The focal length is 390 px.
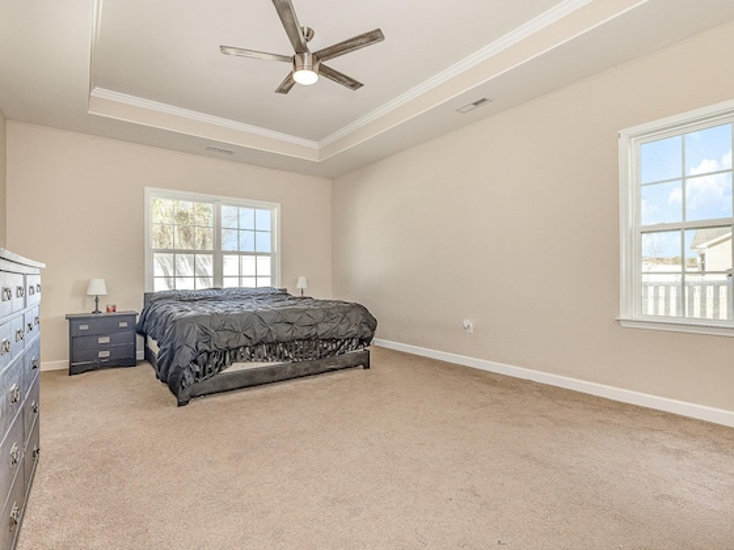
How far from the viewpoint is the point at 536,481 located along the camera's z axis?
195 cm

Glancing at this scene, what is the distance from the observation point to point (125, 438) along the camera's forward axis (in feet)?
7.78

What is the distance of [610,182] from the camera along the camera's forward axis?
10.7 feet

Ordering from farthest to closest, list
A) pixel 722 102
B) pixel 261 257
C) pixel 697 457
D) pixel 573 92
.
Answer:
pixel 261 257
pixel 573 92
pixel 722 102
pixel 697 457

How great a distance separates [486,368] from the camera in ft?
13.6

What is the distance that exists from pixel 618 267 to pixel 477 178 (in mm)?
1655

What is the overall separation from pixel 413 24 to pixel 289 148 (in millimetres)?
2692

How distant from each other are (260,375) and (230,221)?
112 inches

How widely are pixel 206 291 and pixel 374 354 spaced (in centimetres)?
226

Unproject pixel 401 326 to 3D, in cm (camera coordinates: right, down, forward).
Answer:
(45, 69, 522)

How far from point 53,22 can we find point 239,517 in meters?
3.18

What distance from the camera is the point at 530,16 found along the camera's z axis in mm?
2949

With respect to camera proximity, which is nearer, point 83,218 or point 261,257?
point 83,218

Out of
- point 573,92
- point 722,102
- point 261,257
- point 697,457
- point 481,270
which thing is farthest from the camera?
point 261,257

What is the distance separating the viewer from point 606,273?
3.30 m

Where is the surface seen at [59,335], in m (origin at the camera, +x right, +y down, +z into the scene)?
(-3.42, 0.68, 4.16)

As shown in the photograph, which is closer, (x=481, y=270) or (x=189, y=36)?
(x=189, y=36)

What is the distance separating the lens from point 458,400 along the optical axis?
3.17 meters

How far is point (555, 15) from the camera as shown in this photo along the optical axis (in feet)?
9.47

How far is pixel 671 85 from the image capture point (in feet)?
9.68

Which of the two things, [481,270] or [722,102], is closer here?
[722,102]

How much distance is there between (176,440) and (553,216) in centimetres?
352

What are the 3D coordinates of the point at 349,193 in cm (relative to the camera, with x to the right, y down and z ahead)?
(-29, -129, 611)
